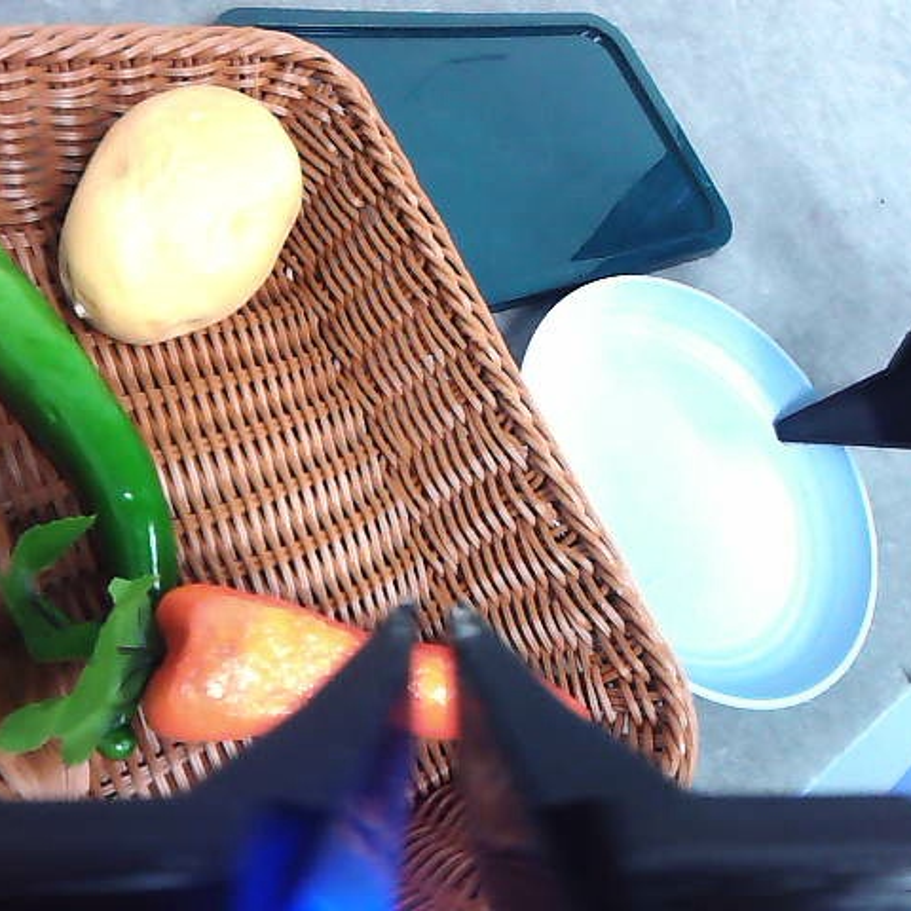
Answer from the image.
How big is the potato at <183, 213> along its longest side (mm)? 89 millimeters
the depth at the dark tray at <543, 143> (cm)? 45.3 centimeters
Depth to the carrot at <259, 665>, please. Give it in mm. 217 millimeters
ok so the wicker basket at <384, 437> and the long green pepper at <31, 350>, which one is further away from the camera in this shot The wicker basket
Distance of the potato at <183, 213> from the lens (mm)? 253 millimeters
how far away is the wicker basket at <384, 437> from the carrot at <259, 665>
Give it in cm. 12.1 centimeters
